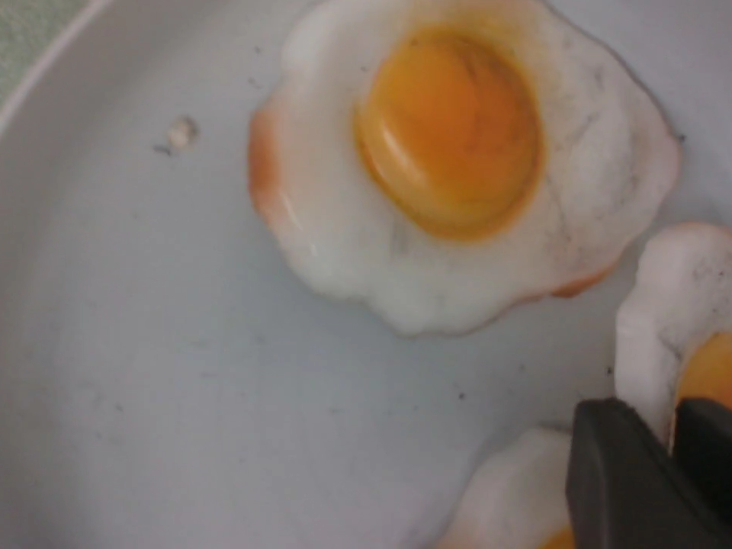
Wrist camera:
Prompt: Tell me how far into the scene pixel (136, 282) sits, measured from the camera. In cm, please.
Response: 12.0

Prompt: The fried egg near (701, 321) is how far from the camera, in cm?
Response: 12.6

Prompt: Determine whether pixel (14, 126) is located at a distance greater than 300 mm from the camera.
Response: No.

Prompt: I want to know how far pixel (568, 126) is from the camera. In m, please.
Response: 0.144

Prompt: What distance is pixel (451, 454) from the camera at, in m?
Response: 0.133

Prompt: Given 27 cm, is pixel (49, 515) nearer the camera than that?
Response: Yes.

